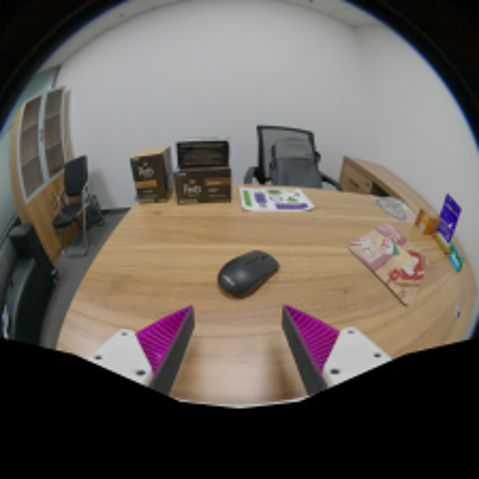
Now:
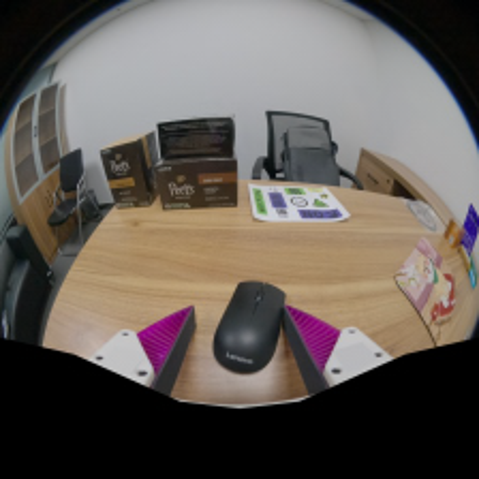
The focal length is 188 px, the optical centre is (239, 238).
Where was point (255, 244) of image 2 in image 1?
[243, 224]
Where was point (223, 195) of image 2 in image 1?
[221, 194]
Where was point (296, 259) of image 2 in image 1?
[270, 232]
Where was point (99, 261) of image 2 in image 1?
[131, 237]
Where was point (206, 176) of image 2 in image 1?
[210, 180]
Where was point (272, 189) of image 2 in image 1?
[257, 190]
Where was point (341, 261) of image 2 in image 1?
[302, 234]
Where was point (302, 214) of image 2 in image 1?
[277, 207]
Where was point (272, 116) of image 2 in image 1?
[262, 130]
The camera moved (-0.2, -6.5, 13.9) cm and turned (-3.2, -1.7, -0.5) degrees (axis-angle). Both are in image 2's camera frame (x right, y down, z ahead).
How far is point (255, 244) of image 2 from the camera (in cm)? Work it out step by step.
Match in image 1: (243, 224)
Lens distortion: small
With the camera's turn undone = (243, 224) rotated by (3.2, 1.7, 0.5) degrees = (249, 213)
Shift in y = 213 - 244 = -31 px
Pixels from centre = 213 - 238 = -25 px
Depth = (focal length * move down - pixels from centre * move ahead) / shift = (188 * (-6.5) - (-25) * 13.9) / (-31) = (-1222 - (-347.5)) / (-31) = -874.5 / (-31) = 28.2 cm
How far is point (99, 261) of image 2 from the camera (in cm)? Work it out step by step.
Match in image 1: (131, 237)
Lens distortion: too large to triangulate
Depth: about 24.2 cm
